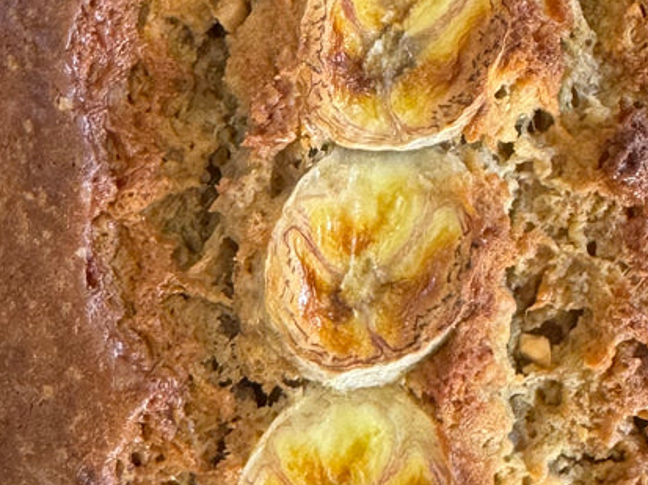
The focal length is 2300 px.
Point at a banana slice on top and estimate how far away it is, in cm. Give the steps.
Pixel: (367, 262)
Edges: (313, 375), (425, 151)
Span in the image = √((425 - 313)² + (375 - 151)²) = 250 px
Physical span ≈ 2.9 cm
Distance from the camera = focal length × physical span / span in the image = 2300 × 2.9 / 250 = 26.7 cm
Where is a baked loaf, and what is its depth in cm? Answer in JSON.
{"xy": [360, 236], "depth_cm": 26.4}
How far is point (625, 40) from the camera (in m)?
0.28
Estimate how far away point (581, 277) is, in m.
0.27
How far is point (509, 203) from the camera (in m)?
0.27
